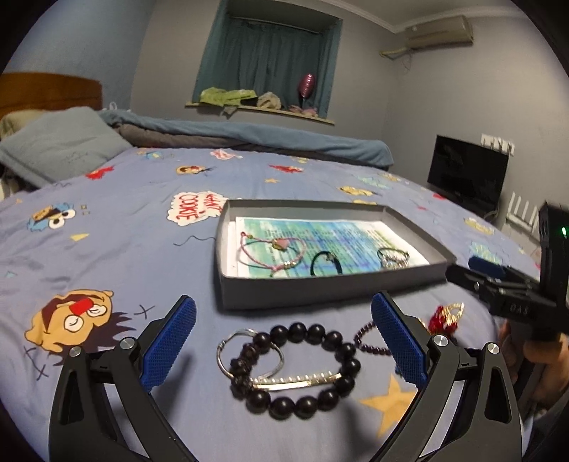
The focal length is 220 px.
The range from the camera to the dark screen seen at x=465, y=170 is 1.16 m.
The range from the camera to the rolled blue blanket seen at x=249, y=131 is 1.07 m.
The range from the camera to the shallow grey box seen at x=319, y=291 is 0.18 m.
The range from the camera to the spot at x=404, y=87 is 1.83 m.
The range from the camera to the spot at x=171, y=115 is 1.78 m.
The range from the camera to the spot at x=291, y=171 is 0.75 m.
